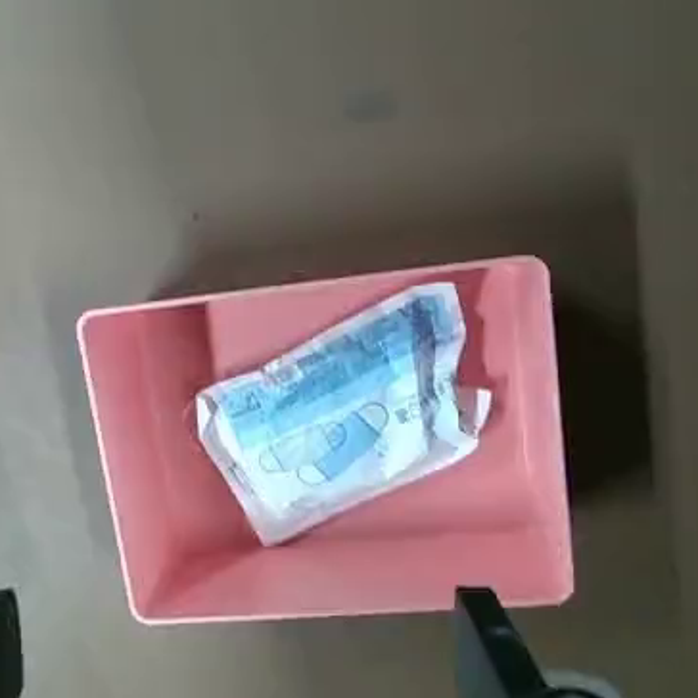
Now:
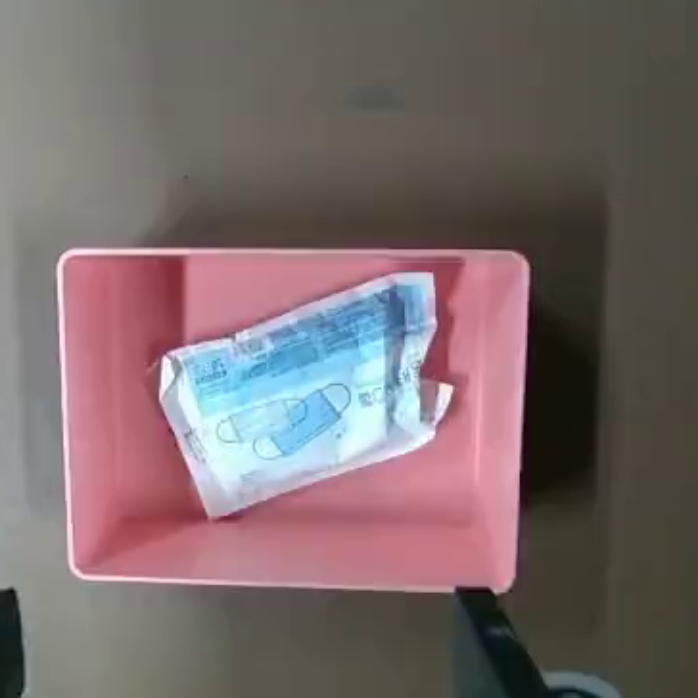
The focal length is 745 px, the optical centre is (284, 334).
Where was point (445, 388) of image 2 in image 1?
[483, 394]
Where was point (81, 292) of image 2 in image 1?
[105, 350]
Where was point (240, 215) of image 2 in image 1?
[255, 247]
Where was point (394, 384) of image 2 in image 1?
[429, 397]
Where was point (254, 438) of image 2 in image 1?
[297, 465]
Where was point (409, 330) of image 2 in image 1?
[439, 340]
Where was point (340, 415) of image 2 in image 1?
[379, 433]
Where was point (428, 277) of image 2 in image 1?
[450, 286]
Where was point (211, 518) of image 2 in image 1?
[267, 546]
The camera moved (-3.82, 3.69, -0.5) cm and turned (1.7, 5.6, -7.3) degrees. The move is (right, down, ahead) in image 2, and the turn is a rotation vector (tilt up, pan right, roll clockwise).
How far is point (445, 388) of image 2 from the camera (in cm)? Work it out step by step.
Match in image 1: (483, 394)
Lens distortion: small
Without the rotation = (483, 394) rotated by (-1.7, -5.6, 7.3) degrees = (397, 435)
Disparity in x = 397 - 445 = -48 px
Pixels from centre = 397 - 284 = 113 px
Depth = (focal length · move right - pixels from centre · move ahead) / disparity = (745 · (-3.82) - 113 · (-0.5)) / (-48) = (-2845.9 - (-56.5)) / (-48) = -2789.4 / (-48) = 58.1 cm
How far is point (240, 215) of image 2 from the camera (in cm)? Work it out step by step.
Match in image 1: (255, 247)
Lens distortion: small
Without the rotation = (255, 247) rotated by (-1.7, -5.6, 7.3) degrees = (192, 261)
Disparity in x = 192 - 240 = -48 px
Pixels from centre = 192 - 284 = -92 px
Depth = (focal length · move right - pixels from centre · move ahead) / disparity = (745 · (-3.82) - (-92) · (-0.5)) / (-48) = (-2845.9 - 46) / (-48) = -2891.9 / (-48) = 60.2 cm
